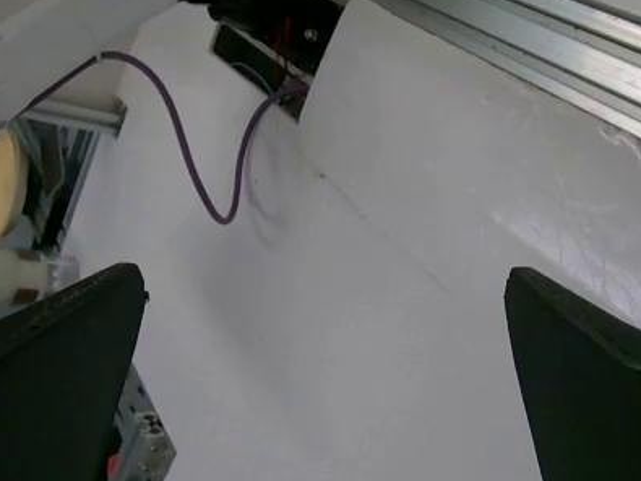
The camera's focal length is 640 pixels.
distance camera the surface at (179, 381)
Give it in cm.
73.9cm.

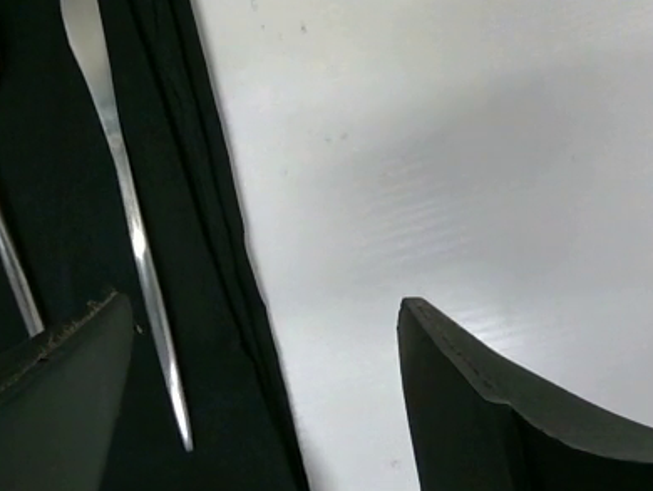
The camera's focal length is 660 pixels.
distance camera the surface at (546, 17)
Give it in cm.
27.4cm.

